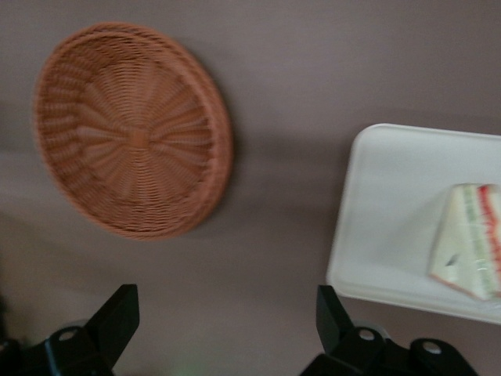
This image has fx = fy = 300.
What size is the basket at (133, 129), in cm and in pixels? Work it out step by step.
Real size ~ 29.0 cm
Edges: (81, 30), (186, 231)
Apparent size = sqrt((186 - 81)**2 + (231 - 30)**2) = 227 px
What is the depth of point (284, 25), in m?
0.379
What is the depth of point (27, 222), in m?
0.559
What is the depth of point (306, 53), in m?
0.384
